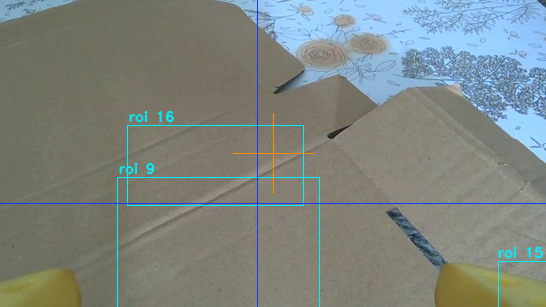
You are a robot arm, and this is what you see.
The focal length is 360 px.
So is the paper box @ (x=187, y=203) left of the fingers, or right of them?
Left.

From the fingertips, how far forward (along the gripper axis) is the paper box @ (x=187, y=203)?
Roughly 87 millimeters.

